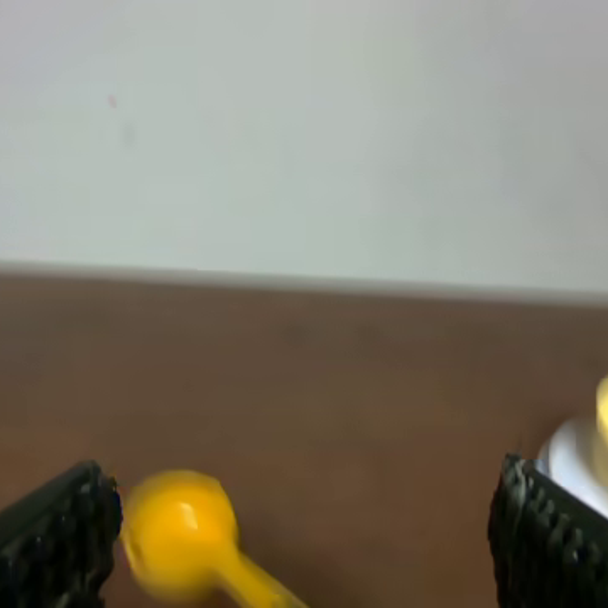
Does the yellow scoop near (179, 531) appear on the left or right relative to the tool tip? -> My answer: left.
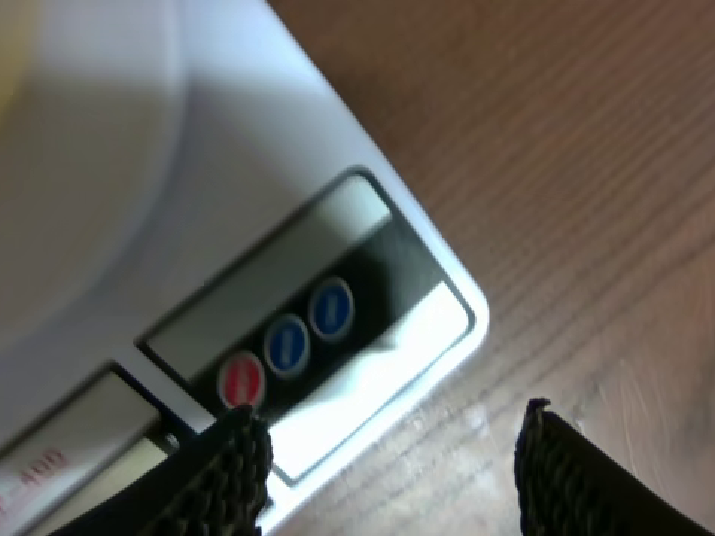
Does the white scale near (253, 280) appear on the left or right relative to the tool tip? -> My answer: left.
